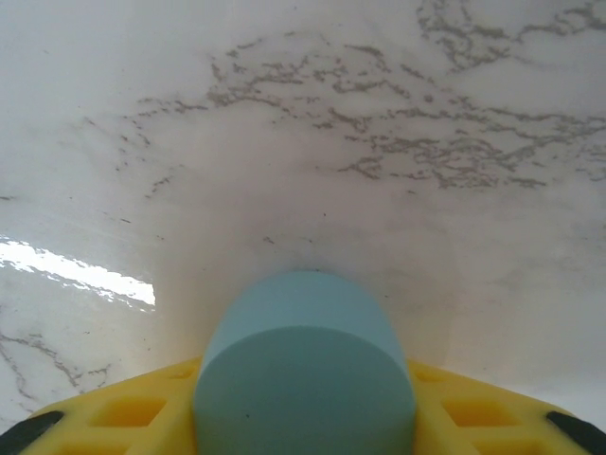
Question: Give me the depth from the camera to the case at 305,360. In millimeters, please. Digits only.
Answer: 63

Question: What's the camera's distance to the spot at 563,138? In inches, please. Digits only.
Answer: 2.8

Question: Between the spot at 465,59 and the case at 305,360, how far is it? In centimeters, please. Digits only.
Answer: 5.9

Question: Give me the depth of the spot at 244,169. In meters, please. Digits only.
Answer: 0.073

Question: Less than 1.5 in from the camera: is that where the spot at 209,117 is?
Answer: no

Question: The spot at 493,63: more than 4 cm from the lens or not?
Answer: yes

